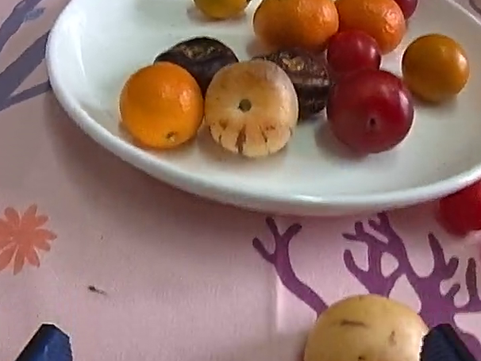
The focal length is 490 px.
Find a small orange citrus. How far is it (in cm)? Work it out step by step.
Pixel: (161, 100)
Opposite edges: (145, 66), (177, 146)
Size in pixels = sqrt((177 - 145)^2 + (146 - 66)^2) = 86 px
Real size ≈ 3.6 cm
Depth = focal length * real size / size in pixels = 490 * 3.6 / 86 = 20.5 cm
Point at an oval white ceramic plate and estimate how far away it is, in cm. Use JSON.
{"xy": [134, 10], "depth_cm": 28.0}
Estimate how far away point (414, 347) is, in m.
0.141
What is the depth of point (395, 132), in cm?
20.3
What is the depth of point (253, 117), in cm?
19.5
